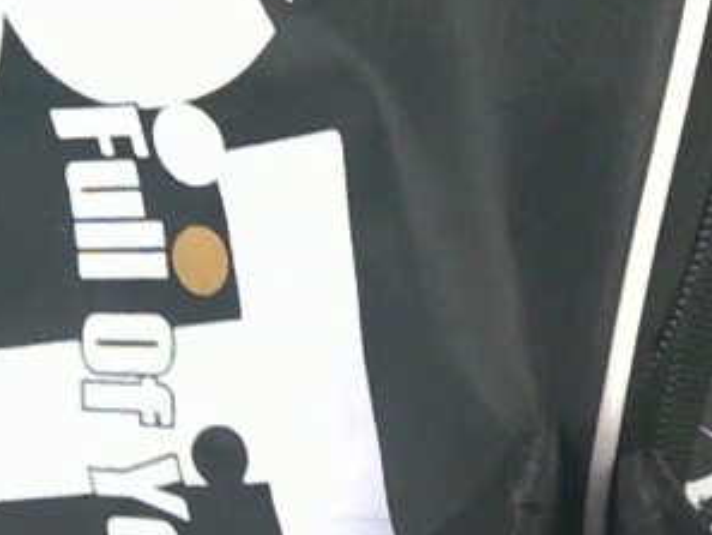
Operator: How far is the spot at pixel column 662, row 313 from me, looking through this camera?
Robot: ~205 mm
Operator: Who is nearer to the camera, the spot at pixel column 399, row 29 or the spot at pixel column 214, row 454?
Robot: The spot at pixel column 399, row 29
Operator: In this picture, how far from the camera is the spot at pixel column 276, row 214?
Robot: ~223 mm
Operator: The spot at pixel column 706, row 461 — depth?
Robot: ~231 mm
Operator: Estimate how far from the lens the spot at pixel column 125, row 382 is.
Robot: ~244 mm
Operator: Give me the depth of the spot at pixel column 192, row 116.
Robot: ~221 mm
